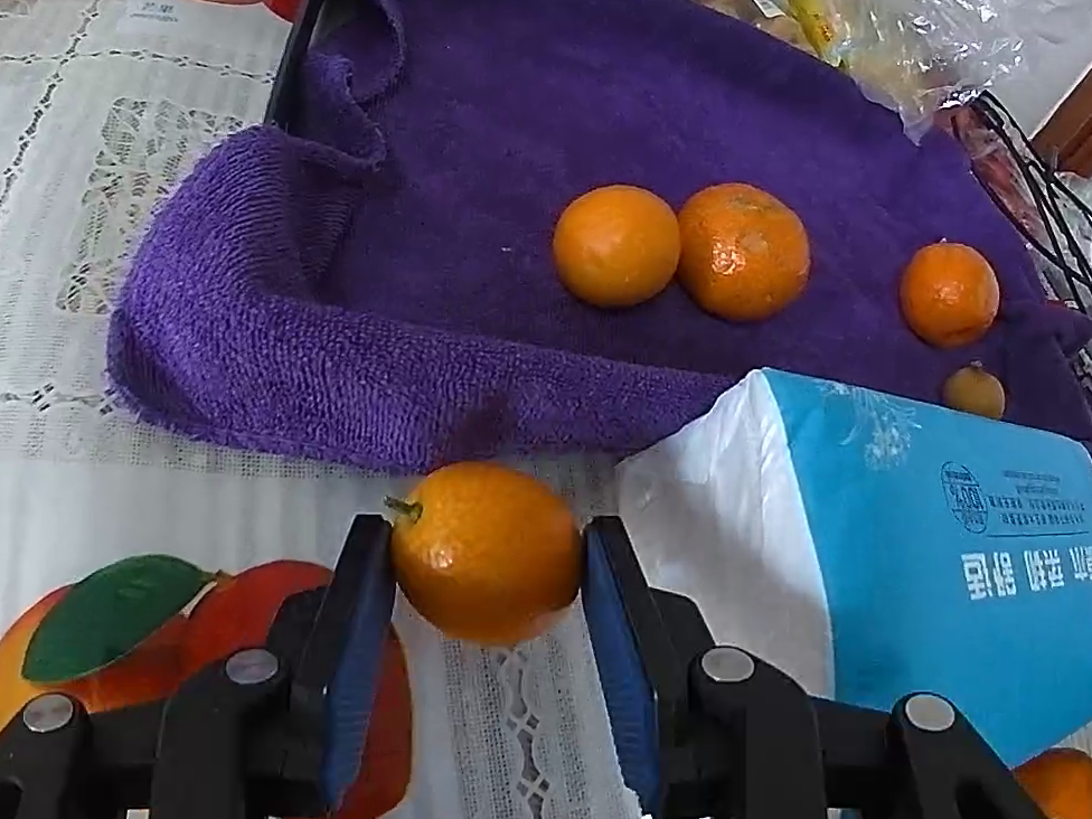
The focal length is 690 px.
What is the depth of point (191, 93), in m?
0.183
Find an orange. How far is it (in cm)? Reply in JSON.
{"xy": [743, 243], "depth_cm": 17.9}
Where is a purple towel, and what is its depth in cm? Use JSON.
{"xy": [345, 288], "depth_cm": 15.8}
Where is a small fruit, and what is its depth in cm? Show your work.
Position in the image: (619, 233)
Edges: (615, 185), (615, 308)
Span in pixels = 308 - 185 = 123 px
True span ~ 3.1 cm
Distance from the camera = focal length * true span / span in pixels = 690 * 3.1 / 123 = 17.4 cm
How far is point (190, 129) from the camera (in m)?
0.176
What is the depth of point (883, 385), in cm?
21.3
